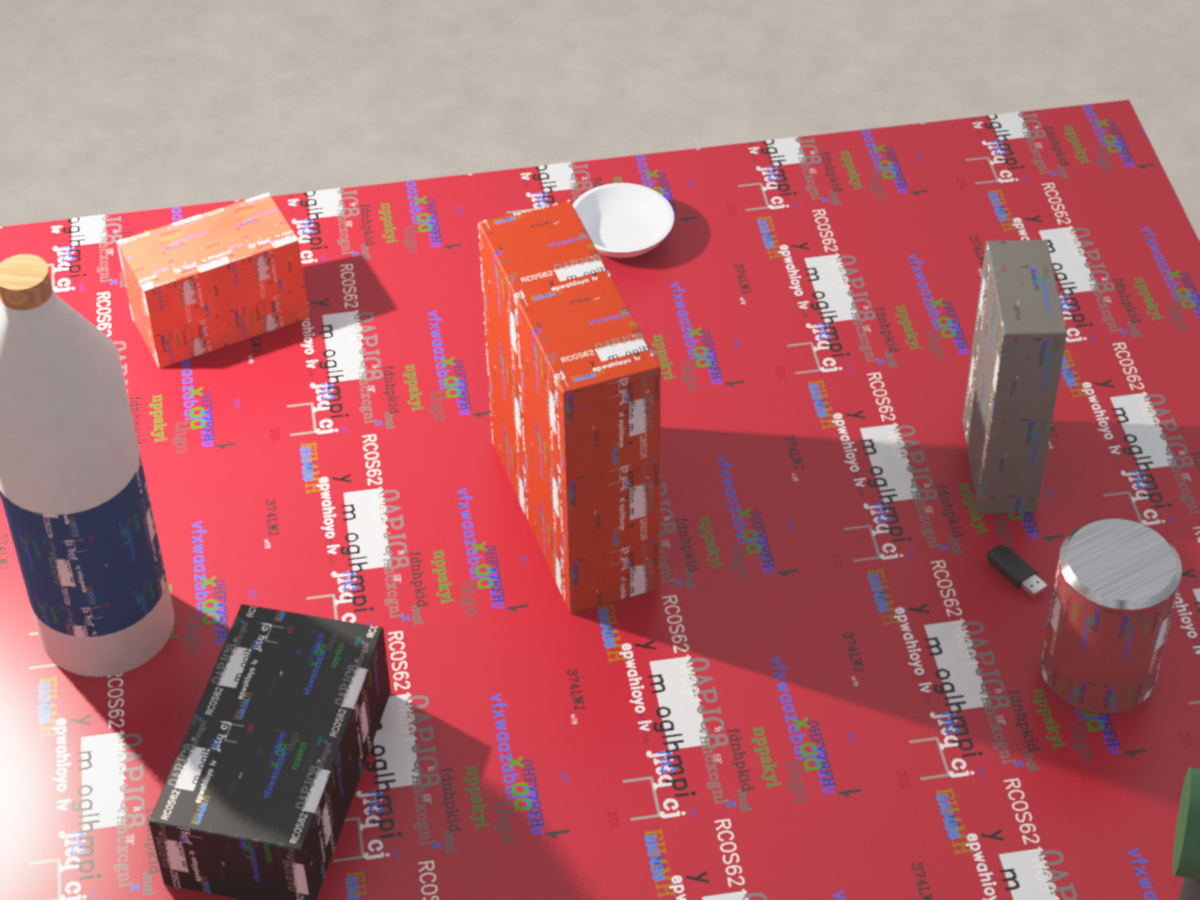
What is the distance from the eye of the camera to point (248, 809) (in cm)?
144.4

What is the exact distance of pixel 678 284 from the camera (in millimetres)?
1849

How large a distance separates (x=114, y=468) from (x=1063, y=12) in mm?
2464

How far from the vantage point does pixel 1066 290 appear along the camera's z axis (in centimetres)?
183.9

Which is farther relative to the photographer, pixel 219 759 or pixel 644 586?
pixel 644 586

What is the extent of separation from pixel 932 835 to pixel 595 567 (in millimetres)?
277

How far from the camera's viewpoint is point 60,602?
5.075ft

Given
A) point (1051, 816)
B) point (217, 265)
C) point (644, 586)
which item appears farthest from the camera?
point (217, 265)

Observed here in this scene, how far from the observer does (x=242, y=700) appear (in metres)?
1.50

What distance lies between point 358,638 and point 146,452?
28.9cm

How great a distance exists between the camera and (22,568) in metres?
1.55

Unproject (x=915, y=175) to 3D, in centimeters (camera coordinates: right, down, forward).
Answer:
(24.6, -21.4, 193.3)

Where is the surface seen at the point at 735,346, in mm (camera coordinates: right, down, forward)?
(99, -75, 1802)

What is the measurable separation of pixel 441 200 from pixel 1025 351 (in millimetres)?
539

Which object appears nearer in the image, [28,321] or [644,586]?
[28,321]

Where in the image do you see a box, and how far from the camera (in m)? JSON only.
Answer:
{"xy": [1013, 375], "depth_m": 1.590}

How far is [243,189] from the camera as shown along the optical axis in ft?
11.14

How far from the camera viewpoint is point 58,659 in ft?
5.24
